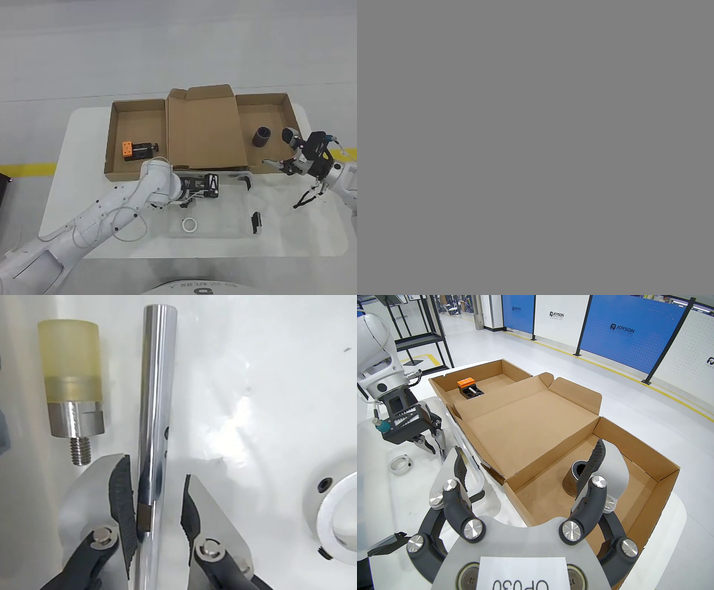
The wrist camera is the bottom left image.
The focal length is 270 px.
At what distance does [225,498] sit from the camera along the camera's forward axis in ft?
0.449

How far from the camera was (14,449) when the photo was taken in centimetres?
9.6

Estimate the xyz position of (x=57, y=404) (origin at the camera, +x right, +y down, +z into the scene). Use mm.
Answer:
(-50, -16, 110)

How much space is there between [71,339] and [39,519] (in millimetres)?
76

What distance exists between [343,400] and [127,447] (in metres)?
0.099

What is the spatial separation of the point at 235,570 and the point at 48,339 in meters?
0.108

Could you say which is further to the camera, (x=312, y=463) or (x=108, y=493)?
(x=312, y=463)

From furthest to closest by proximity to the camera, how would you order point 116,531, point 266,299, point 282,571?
point 282,571 > point 266,299 > point 116,531

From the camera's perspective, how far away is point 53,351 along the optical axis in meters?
0.107

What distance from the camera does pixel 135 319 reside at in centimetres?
12.4

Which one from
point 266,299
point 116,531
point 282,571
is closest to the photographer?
point 116,531

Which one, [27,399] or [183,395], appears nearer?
[27,399]

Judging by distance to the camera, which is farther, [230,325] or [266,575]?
[266,575]

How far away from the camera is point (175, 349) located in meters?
0.125

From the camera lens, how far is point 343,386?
12.4 centimetres

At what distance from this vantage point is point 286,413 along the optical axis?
0.419ft

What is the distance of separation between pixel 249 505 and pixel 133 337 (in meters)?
0.097

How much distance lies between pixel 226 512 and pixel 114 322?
4.11 inches

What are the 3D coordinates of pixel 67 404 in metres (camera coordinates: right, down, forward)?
(-0.046, -0.016, 0.110)

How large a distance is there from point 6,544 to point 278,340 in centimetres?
13.6

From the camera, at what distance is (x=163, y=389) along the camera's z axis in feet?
0.401

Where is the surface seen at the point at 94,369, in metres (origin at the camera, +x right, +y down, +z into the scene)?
(-0.035, -0.030, 0.114)

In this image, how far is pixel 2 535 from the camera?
87 mm
